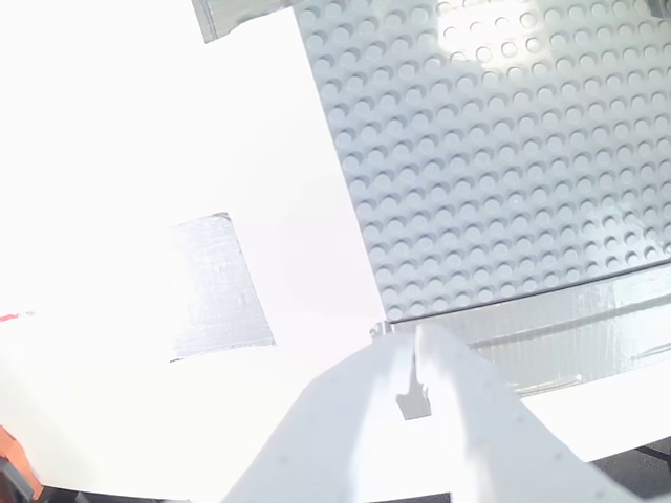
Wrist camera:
how far away is point (74, 356) from the camera in this shot
1: 0.02 m 2: 0.23 m 3: 0.05 m 4: 0.11 m
2
For this image, determine the depth of point (450, 38).
1: 0.08 m 2: 0.16 m 3: 0.68 m 4: 0.33 m
2
From where this photo was taken, how far away is point (495, 107)?
1: 0.37 m 2: 0.17 m 3: 0.08 m
2
What's the distance from my viewpoint to point (583, 370)?
1: 0.21 m 2: 0.12 m
1
ok so point (190, 66) and point (251, 311), which one is further away from the camera in this shot
1: point (190, 66) 2: point (251, 311)
2
